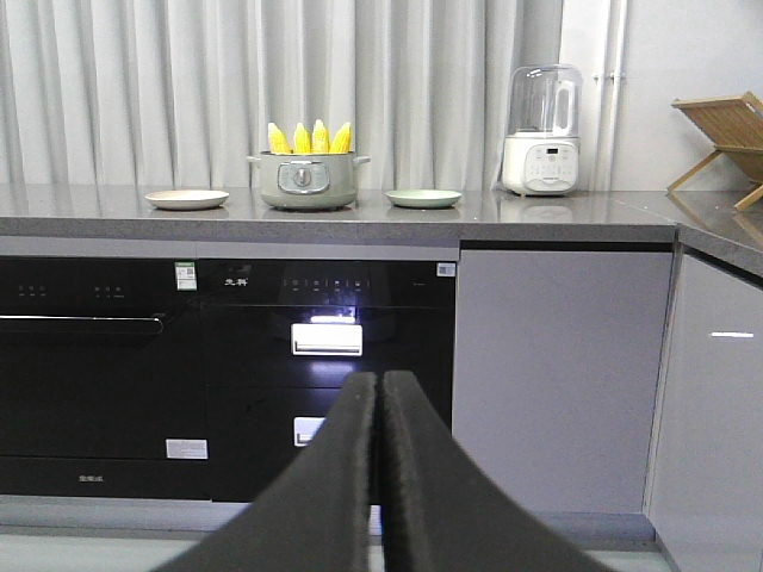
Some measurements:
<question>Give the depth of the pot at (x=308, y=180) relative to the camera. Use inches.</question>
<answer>53.7in</answer>
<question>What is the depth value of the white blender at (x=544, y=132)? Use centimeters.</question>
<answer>168.9cm</answer>
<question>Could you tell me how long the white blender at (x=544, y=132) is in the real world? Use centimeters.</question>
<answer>36.1cm</answer>
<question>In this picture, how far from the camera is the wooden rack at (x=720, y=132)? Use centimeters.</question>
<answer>166.4cm</answer>
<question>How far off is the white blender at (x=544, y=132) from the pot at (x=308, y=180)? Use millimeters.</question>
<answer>733mm</answer>
